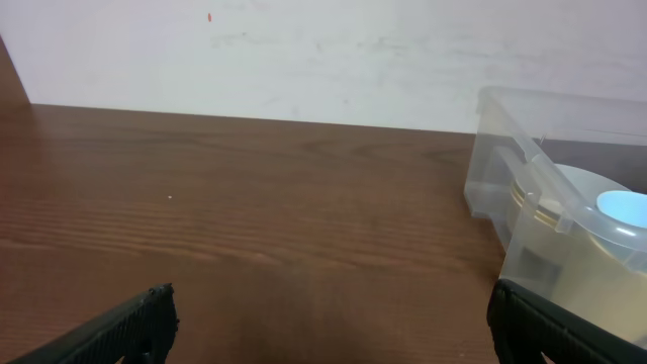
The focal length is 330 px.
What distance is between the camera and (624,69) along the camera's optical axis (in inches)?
21.43

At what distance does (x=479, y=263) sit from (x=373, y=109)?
1.134 ft

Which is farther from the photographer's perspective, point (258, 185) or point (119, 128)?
point (119, 128)

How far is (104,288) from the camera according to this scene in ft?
0.93

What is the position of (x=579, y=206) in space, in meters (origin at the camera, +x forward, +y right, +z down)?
(0.197, 0.154, 0.015)

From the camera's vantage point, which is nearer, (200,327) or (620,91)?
(200,327)

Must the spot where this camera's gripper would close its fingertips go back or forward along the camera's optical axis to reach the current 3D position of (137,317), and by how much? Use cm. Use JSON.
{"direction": "back", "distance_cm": 1.8}

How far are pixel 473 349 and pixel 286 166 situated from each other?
319mm

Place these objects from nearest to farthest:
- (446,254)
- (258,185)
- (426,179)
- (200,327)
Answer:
(200,327) → (446,254) → (258,185) → (426,179)

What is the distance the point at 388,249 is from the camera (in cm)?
34.5

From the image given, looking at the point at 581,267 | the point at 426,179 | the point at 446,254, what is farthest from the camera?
the point at 426,179

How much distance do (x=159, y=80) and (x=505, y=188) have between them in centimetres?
56.8

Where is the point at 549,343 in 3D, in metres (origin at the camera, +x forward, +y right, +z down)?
(0.070, 0.048, 0.035)

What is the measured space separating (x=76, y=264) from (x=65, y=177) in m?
0.18

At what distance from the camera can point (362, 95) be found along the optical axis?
1.902 ft

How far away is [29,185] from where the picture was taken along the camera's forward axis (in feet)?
1.31

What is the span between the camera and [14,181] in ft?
1.33

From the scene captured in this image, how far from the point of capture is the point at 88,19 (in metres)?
0.53

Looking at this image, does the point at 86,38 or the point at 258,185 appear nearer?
the point at 258,185

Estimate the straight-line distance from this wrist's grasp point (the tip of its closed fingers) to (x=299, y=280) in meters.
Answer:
0.22

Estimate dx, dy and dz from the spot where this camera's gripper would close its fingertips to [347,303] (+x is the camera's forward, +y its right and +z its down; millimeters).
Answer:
(190, 20, 72)

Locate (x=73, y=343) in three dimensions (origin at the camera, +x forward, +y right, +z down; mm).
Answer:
(61, -48, 30)

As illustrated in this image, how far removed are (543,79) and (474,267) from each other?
0.41 m

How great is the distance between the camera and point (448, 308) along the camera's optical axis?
0.28m

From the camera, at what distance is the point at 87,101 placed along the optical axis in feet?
1.97

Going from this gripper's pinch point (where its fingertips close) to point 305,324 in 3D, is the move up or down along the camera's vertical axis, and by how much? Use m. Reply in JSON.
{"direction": "down", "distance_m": 0.082}

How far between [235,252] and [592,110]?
44.6 cm
